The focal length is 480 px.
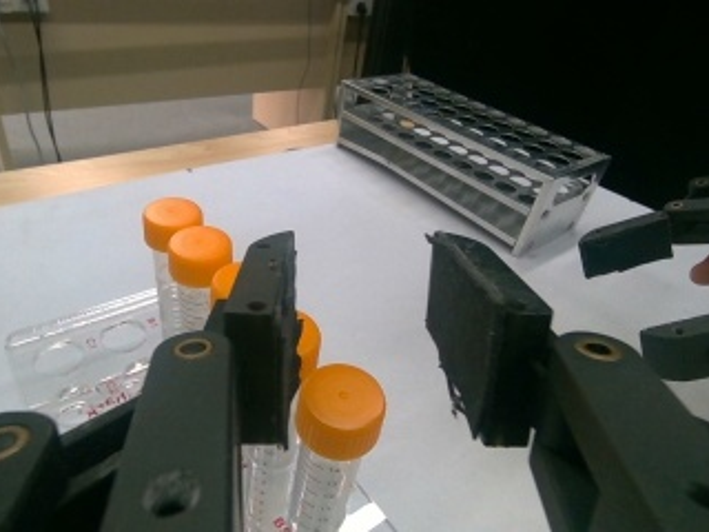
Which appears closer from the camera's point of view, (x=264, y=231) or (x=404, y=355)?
(x=404, y=355)

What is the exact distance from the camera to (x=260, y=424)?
81 millimetres

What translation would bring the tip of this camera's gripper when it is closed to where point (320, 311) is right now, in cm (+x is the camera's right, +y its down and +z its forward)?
(-2.4, 2.8, 20.6)

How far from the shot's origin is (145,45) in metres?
1.373

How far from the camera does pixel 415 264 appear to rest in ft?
1.246

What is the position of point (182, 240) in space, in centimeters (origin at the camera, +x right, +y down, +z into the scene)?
(-5.6, -0.8, 15.3)

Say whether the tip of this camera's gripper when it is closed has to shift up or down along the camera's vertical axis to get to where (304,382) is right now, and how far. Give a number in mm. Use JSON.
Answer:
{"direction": "down", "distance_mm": 26}

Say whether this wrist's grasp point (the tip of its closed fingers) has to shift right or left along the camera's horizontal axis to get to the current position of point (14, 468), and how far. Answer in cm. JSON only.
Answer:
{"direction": "left", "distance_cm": 3.6}

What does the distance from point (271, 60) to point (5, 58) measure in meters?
0.788

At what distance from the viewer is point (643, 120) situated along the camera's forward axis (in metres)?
1.015

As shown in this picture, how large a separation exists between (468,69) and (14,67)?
1.232 m

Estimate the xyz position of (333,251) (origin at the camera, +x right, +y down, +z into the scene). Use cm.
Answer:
(-1.7, -1.1, 37.6)

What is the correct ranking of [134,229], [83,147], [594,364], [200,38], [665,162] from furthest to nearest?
[83,147], [200,38], [665,162], [134,229], [594,364]

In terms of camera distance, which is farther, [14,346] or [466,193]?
[466,193]

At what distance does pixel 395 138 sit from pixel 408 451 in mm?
315

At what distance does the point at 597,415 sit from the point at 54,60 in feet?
5.189

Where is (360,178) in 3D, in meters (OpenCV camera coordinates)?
(0.004, -0.088, 0.486)

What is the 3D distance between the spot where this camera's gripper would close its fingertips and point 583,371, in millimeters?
55

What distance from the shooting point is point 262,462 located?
0.491ft

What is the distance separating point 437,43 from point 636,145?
0.664m

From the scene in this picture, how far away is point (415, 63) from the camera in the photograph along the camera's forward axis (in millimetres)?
1533

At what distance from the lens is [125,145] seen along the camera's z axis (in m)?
1.932

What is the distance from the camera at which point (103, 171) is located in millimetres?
458

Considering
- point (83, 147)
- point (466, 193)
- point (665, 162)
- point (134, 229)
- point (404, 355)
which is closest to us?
point (404, 355)

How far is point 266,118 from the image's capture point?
7.574ft

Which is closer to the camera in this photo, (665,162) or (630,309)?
(630,309)

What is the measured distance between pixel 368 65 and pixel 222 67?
1.565 ft
